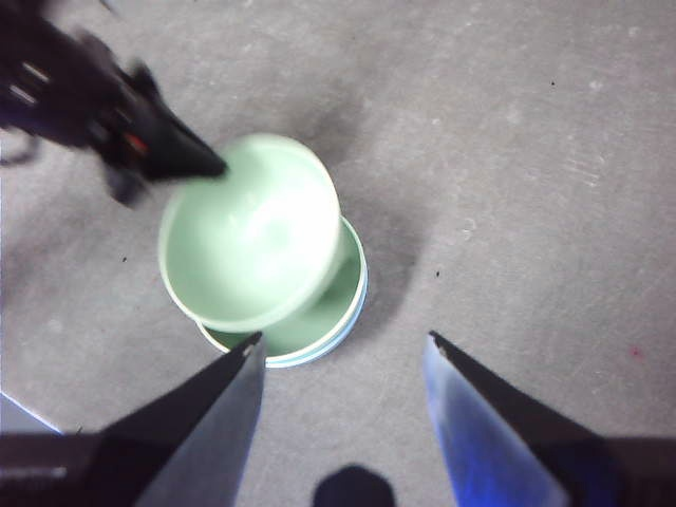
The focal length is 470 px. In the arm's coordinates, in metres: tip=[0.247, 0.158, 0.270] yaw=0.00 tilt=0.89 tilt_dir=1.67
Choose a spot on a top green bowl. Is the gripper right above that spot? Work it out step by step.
Top green bowl: at (249, 235)
Spot straight below the gripper: (382, 456)
Gap right in the image ≈ -0.094 m
Gap up in the image ≈ 0.146 m
Image right, in the arm's axes = (cos(yaw), sin(yaw)) = (cos(0.00), sin(0.00)) = (1.000, 0.000)
Image up, in the arm's axes = (-sin(yaw), cos(yaw)) = (0.000, 1.000)
Move = gap right · image right + gap up · image up = -0.094 · (1.000, 0.000) + 0.146 · (0.000, 1.000) = (-0.094, 0.146) m
New position = tip + move = (0.247, 0.158) + (-0.094, 0.146) = (0.153, 0.304) m
Distance to move = √((-0.094)² + 0.146²) = 0.174 m
Lined up (within 0.02 m)? 0.174 ≥ 0.02, so no
